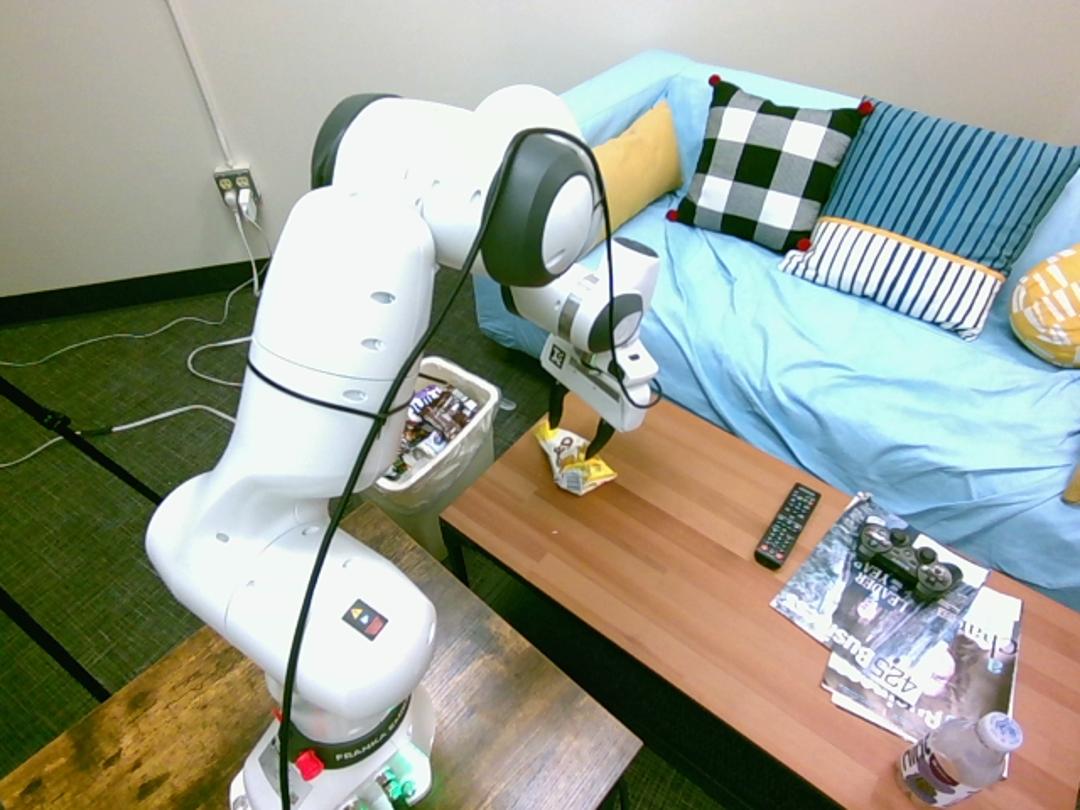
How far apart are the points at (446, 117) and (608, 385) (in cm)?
56.5
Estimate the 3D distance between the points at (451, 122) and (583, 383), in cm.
59.0
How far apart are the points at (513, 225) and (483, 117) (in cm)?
9.1
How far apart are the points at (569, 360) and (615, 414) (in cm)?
11.7
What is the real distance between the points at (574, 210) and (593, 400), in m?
0.569
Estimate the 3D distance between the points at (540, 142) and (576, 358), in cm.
58.1
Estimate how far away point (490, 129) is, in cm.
44.2
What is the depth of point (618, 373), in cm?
91.9
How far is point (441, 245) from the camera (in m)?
0.462
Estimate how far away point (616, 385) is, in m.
0.935
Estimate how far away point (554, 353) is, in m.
1.036
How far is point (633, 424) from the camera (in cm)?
95.5
